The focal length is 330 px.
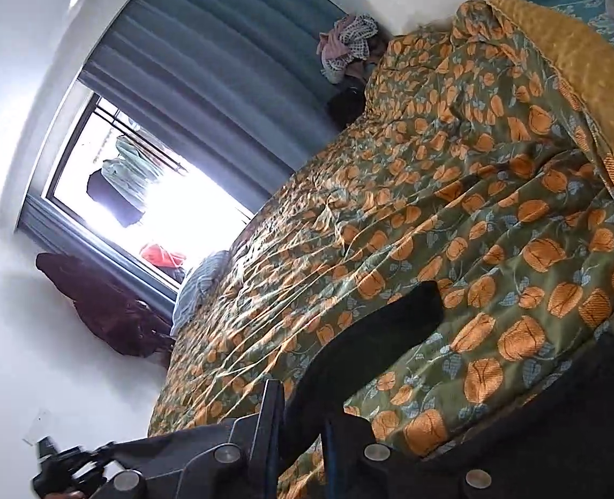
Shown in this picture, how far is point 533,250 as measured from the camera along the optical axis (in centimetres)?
30.3

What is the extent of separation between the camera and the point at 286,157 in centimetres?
245.3

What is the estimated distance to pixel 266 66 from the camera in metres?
2.131

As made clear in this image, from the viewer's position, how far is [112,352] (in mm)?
2476

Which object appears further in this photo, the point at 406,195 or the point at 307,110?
the point at 307,110

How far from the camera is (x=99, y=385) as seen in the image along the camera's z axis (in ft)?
7.024

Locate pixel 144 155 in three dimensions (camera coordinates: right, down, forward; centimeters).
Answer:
(-155.8, -97.5, 287.7)

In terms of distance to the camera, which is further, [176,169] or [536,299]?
[176,169]

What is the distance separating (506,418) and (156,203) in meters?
3.459

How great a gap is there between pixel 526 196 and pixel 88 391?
285.6 cm

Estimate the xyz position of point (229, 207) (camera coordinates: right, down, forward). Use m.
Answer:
(-0.713, -0.398, 2.987)

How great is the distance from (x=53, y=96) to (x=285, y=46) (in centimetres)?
200.7

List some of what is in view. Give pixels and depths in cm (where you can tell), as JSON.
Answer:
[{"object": "bright window", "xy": [134, 188]}, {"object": "pants", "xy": [369, 349], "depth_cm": 11.8}, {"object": "bedspread", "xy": [482, 237], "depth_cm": 38.9}, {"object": "blue curtain", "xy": [230, 44], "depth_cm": 203.2}]

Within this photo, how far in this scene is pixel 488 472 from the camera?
18.8 cm

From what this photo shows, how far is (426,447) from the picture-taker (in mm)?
261

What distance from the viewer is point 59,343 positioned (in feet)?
6.910

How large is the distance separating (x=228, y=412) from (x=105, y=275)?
2.594m
